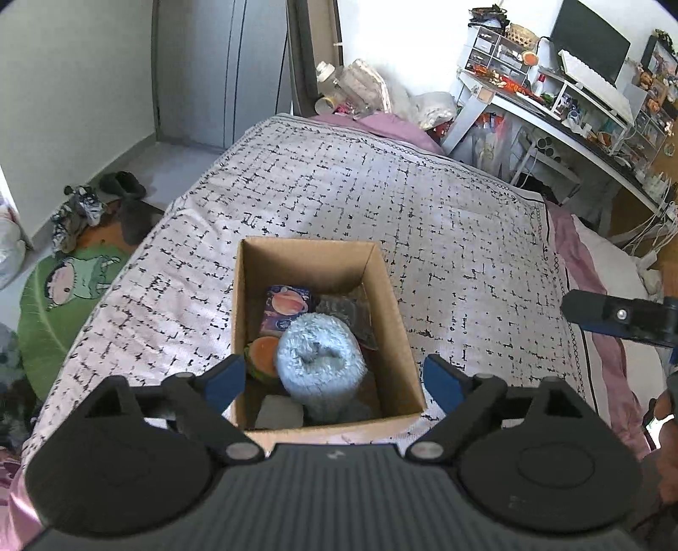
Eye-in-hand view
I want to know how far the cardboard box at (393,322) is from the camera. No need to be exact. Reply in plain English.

Around 31 cm.

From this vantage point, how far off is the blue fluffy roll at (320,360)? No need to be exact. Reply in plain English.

Estimated at 27 cm.

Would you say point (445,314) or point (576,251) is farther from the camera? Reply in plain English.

I think point (576,251).

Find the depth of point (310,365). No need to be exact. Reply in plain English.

Its depth is about 26 cm.

